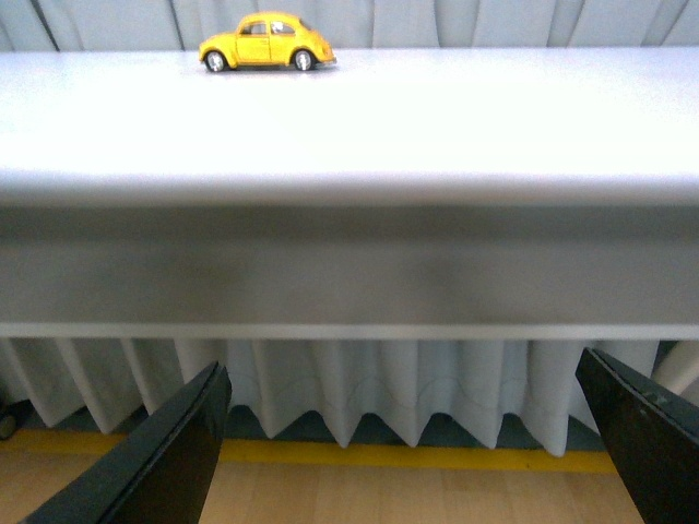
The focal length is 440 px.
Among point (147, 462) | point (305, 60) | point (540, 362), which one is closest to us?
point (147, 462)

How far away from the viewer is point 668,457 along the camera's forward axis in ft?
0.24

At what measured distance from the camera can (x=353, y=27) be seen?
0.55m

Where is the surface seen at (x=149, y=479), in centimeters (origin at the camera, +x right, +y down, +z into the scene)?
(-3.1, 3.3, 6.7)

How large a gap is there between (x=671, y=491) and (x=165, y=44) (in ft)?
2.19

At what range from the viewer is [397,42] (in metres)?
0.54

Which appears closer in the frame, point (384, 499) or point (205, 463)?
point (205, 463)

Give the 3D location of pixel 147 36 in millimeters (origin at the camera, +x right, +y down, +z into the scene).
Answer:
(-264, -302, 563)

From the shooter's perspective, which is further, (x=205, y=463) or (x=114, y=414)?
(x=114, y=414)

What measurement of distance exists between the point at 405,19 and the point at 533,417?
0.72 metres

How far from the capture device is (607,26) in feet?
1.82

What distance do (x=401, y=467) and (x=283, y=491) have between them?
8.85 inches

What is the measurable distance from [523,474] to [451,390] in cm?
19.9

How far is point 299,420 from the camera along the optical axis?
87.9 centimetres

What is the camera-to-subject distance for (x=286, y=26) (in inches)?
17.01

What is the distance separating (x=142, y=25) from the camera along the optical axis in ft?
1.82

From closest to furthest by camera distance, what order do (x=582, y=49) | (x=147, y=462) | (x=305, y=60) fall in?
(x=147, y=462) → (x=305, y=60) → (x=582, y=49)

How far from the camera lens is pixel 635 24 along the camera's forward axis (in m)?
0.54

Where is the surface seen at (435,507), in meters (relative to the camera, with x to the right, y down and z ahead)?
(0.154, 0.434, 0.781)

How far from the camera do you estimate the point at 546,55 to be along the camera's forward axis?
50.3cm

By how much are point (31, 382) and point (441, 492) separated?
2.639 feet

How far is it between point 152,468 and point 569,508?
0.91 metres

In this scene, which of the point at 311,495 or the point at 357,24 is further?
the point at 311,495
